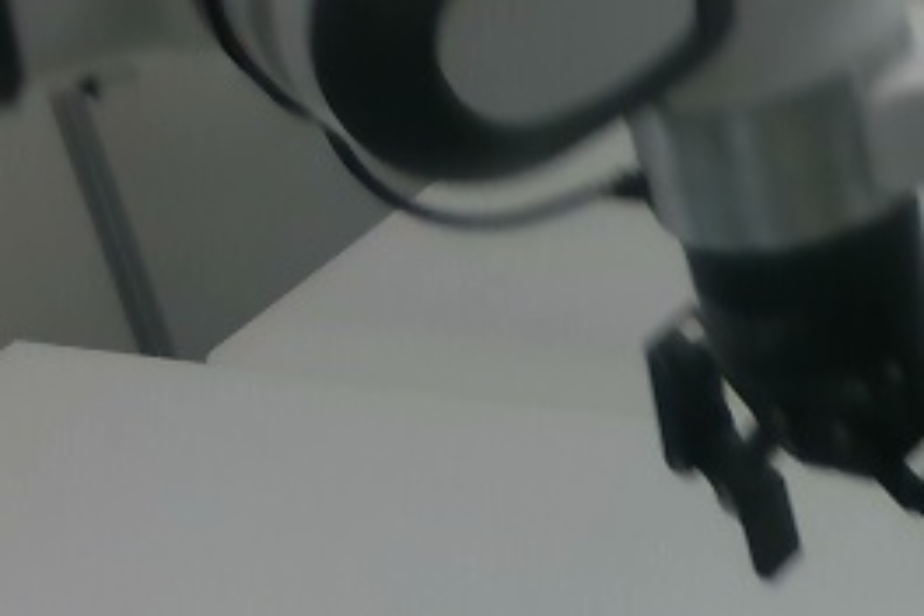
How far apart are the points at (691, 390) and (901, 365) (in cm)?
9.4
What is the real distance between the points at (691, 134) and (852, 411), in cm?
12.0
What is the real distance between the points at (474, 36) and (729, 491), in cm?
25.9
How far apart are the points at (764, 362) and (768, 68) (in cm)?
10.2
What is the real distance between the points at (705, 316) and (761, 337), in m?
0.024
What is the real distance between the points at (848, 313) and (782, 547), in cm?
15.1
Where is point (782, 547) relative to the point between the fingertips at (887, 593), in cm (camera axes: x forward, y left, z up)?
2.0, 3.6, 1.6
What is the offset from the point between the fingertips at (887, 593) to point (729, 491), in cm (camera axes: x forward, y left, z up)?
-0.4, 5.6, 3.6
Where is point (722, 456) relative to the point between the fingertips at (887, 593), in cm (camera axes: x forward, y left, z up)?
-0.1, 5.8, 4.8
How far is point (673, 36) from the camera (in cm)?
54.2
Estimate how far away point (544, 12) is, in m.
0.521
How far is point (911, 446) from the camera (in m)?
0.676
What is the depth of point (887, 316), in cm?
64.2
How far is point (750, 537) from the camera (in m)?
0.756
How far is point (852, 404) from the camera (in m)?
0.678
